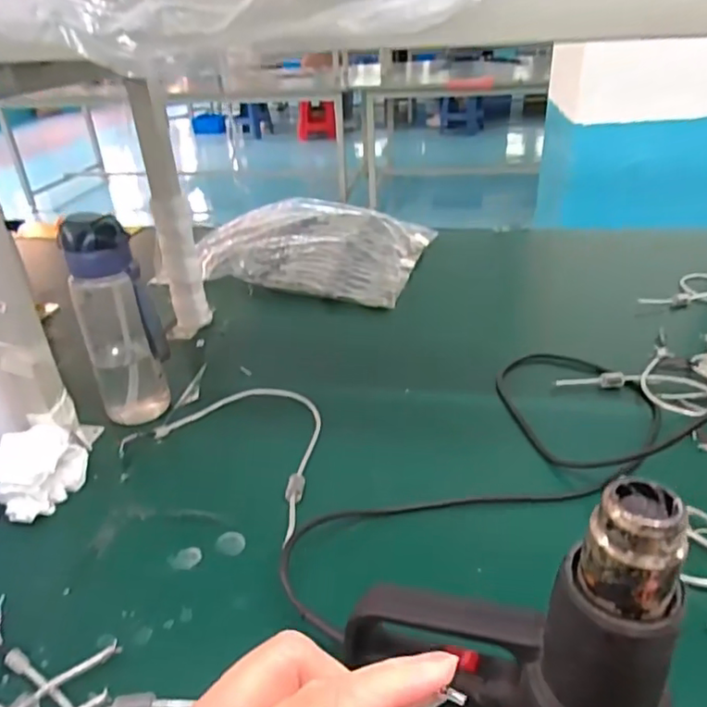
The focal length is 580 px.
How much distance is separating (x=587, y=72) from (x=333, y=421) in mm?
1417

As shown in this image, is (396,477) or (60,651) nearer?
(60,651)

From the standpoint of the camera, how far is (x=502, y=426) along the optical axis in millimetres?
681

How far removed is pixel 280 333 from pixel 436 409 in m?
0.273

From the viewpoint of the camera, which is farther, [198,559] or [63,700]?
[198,559]

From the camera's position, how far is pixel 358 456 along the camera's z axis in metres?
0.655

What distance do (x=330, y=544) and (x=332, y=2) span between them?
405mm

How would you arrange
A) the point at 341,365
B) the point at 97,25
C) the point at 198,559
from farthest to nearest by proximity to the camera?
the point at 341,365 > the point at 198,559 > the point at 97,25

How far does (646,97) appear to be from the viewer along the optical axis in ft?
5.300

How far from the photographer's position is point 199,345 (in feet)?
2.736

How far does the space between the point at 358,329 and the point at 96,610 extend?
1.642ft

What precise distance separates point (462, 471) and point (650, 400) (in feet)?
0.752

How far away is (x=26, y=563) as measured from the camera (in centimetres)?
49.8

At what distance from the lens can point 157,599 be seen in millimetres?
468

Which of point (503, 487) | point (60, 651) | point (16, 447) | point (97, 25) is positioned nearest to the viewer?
point (97, 25)

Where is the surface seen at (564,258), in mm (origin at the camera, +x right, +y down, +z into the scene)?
(737, -330, 2009)

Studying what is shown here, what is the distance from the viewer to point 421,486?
662 mm

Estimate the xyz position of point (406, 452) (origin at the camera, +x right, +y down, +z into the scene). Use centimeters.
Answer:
(6.2, 11.5, 67.1)

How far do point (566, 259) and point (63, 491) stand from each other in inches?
71.96

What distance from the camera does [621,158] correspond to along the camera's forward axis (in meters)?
1.765

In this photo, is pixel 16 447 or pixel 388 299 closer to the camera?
pixel 16 447

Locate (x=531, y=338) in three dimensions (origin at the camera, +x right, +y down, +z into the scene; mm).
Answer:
(660, -57, 2136)

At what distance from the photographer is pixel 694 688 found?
15.31 inches
